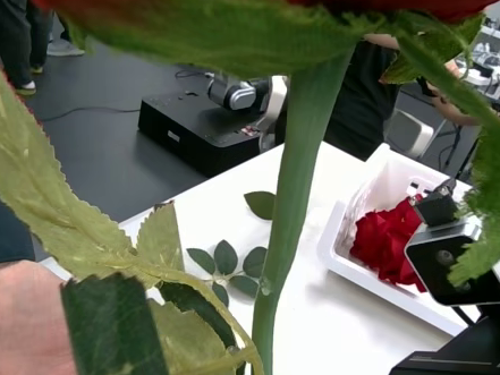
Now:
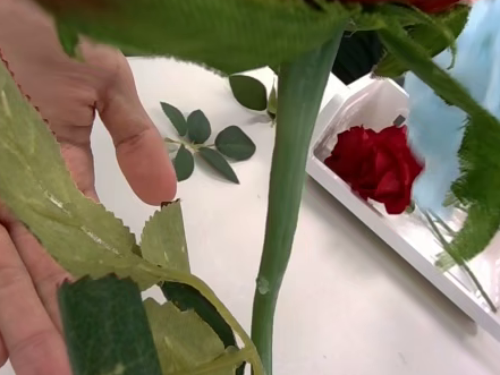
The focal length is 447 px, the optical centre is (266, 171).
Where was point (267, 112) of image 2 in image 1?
hidden
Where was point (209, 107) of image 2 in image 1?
[232, 232]
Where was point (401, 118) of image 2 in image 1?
[414, 186]
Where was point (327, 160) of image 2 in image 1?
[351, 250]
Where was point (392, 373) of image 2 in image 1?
out of view
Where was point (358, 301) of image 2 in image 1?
out of view
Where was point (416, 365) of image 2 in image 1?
out of view
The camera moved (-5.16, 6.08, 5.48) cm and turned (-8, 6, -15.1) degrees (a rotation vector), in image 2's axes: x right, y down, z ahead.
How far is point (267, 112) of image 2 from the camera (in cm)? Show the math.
Same point in image 1: hidden, so can't triangulate
Depth ≈ 67.1 cm
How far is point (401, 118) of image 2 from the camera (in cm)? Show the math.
Same point in image 1: (414, 186)
Lens distortion: small
Without the rotation = (414, 186) rotated by (8, -6, 15.1) degrees = (363, 156)
Parallax in x = 363 - 401 = -38 px
Pixels from centre = 363 - 266 = 97 px
Depth = (focal length × move right - pixels from centre × move ahead) / parallax = (447 × (-5.16) - 97 × 5.48) / (-38) = (-2306.52 - 531.56) / (-38) = -2838.08 / (-38) = 74.7 cm
